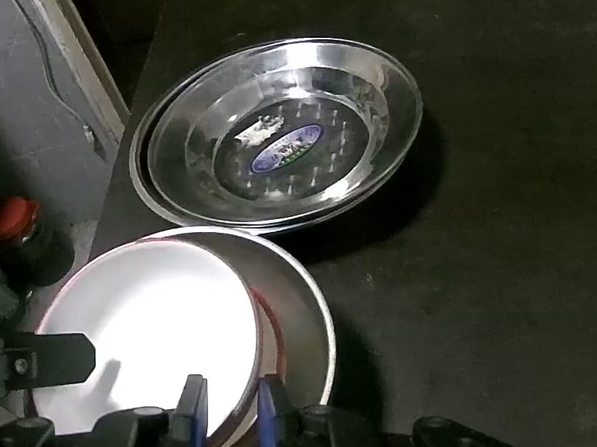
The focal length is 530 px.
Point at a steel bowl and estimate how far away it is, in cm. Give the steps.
Pixel: (273, 138)
Edges: (130, 176), (421, 98)
Apparent span = √((421 − 130)² + (176 − 98)²) = 301 px
True span ≈ 16.9 cm
Distance = focal length × true span ÷ apparent span = 530 × 16.9 ÷ 301 = 29.8 cm
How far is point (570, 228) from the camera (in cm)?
23.3
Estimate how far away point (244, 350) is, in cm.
16.0
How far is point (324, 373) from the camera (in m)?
0.169
